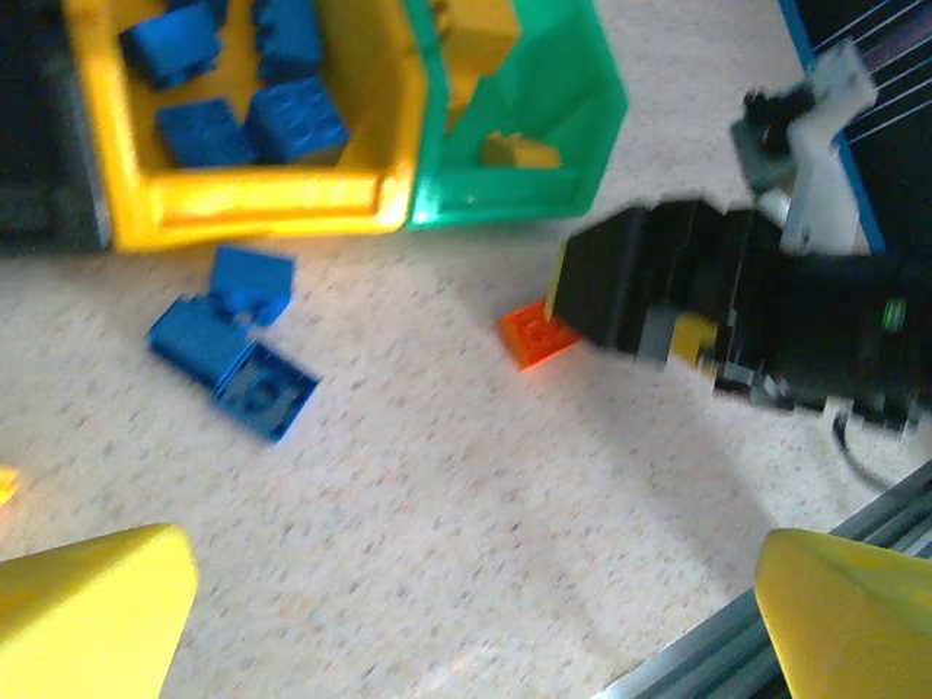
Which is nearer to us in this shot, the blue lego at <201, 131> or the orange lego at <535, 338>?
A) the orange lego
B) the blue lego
B
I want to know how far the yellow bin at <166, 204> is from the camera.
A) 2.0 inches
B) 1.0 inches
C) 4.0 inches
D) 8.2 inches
D
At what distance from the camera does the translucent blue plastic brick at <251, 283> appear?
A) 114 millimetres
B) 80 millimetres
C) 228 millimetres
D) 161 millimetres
C
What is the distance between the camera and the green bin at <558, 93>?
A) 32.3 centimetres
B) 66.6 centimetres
A
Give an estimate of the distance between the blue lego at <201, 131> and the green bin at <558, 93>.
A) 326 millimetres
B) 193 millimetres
B
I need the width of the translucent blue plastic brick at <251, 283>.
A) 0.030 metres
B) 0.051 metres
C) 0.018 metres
A
